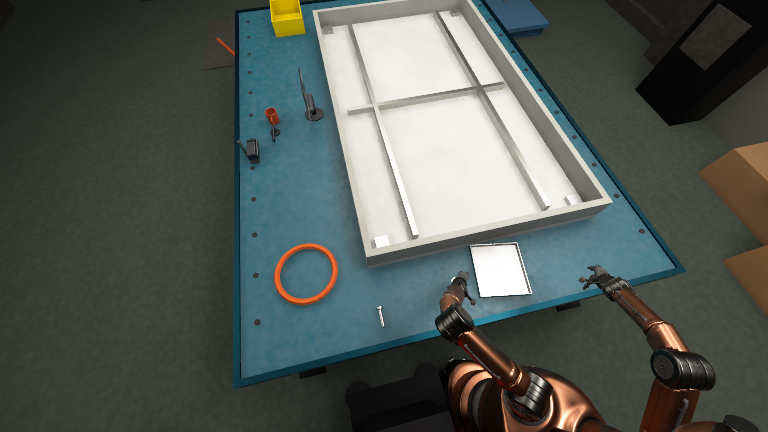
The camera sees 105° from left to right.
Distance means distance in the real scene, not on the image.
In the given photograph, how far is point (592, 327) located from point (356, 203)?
2057mm

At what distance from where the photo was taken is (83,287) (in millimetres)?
2394

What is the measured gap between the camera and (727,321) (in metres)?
2.250

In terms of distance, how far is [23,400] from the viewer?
6.644ft

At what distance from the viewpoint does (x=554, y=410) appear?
1.029 metres

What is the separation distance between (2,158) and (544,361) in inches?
212.15

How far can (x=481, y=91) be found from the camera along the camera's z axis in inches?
81.44

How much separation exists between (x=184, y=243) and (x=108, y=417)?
1.261m

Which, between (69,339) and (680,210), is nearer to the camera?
(69,339)

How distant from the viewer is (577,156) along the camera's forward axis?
1696 millimetres

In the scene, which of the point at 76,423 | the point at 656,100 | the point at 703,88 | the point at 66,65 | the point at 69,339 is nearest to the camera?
the point at 76,423

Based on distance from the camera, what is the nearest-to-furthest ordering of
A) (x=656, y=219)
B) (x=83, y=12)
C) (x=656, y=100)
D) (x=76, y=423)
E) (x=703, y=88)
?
1. (x=76, y=423)
2. (x=656, y=219)
3. (x=703, y=88)
4. (x=656, y=100)
5. (x=83, y=12)

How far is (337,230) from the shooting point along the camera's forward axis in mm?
1674

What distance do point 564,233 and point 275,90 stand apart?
7.157 feet

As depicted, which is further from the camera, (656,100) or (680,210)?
(656,100)

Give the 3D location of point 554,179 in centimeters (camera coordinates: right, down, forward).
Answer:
(102.5, -21.9, 177.9)

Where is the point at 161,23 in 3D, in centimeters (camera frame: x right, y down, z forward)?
(-313.3, -271.0, 416.8)

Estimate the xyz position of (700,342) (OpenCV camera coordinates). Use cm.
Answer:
(233.2, 93.2, 218.1)

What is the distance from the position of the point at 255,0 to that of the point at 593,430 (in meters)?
5.868

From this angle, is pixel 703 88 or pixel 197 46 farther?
pixel 197 46

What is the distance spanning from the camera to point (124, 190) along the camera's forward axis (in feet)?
9.307

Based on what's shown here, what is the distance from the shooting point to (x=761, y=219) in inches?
99.21

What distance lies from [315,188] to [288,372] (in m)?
0.994
